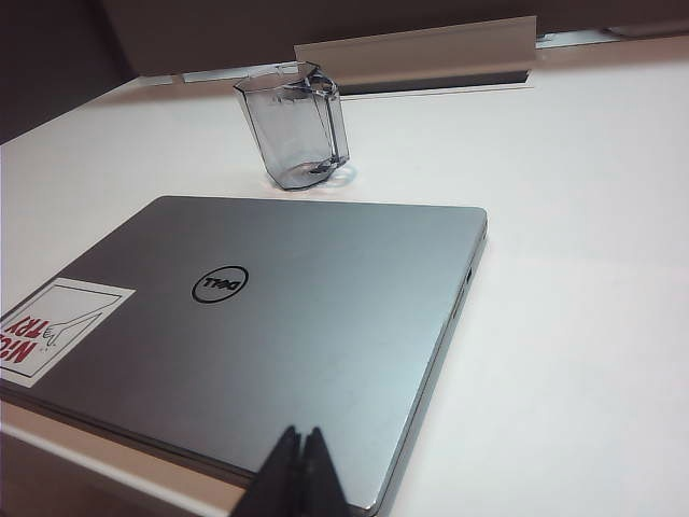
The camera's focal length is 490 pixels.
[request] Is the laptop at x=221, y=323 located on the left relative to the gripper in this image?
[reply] Yes.
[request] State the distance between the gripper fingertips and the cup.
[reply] Right now, the cup is 380 millimeters from the gripper tips.
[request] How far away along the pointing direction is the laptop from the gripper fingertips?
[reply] Along the tool axis, the laptop sits beyond the tool tip by 171 millimeters.
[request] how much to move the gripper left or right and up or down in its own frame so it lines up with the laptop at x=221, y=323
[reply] To center the laptop at x=221, y=323 on the tool axis, the gripper moves 74 millimeters to the left and 110 millimeters down.
